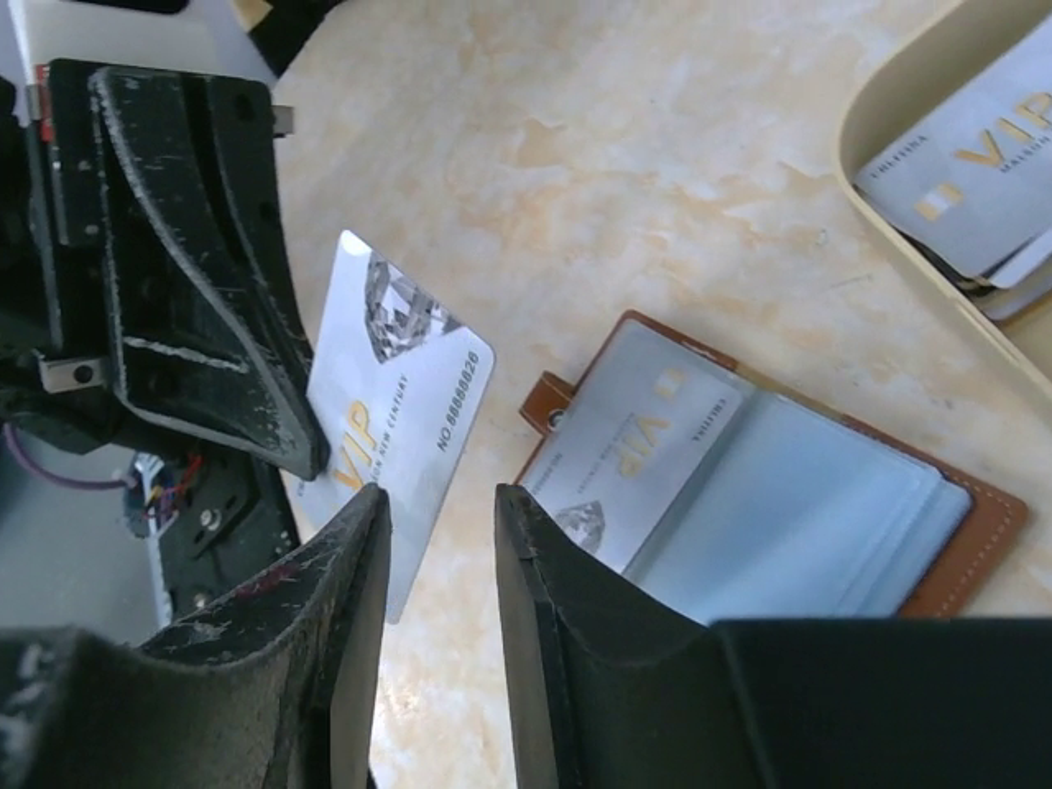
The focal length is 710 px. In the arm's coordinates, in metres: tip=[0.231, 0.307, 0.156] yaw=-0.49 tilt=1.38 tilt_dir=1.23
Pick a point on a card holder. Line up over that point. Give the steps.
Card holder: pixel (993, 510)
Where the gripper would land: (448, 498)
Gap right in the picture ≈ 0.091 m
Gap up in the picture ≈ 0.012 m
Picture right, in the arm's axes = (cos(yaw), sin(yaw)) = (cos(-0.49), sin(-0.49)) = (0.882, -0.471)
Picture up, in the arm's axes = (-sin(yaw), cos(yaw)) = (0.471, 0.882)
Move = gap right × picture right + gap up × picture up = 0.091 × (0.882, -0.471) + 0.012 × (0.471, 0.882) = (0.086, -0.032) m
Target = tip + move = (0.231, 0.307) + (0.086, -0.032) = (0.317, 0.275) m
Length of the move = √(0.086² + (-0.032)²) = 0.092 m
Lined up to begin with (within 0.02 m)? 0.092 ≥ 0.02, so no
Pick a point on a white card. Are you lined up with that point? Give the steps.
White card: pixel (403, 362)
Where the gripper would land: (448, 498)
Gap right in the picture ≈ -0.004 m
Gap up in the picture ≈ 0.029 m
Picture right, in the arm's axes = (cos(yaw), sin(yaw)) = (cos(-0.49), sin(-0.49)) = (0.882, -0.471)
Picture up, in the arm's axes = (-sin(yaw), cos(yaw)) = (0.471, 0.882)
Move = gap right × picture right + gap up × picture up = -0.004 × (0.882, -0.471) + 0.029 × (0.471, 0.882) = (0.010, 0.027) m
Target = tip + move = (0.231, 0.307) + (0.010, 0.027) = (0.241, 0.334) m
Length of the move = √(0.010² + 0.027²) = 0.029 m
Lined up (within 0.02 m)? 0.029 ≥ 0.02, so no
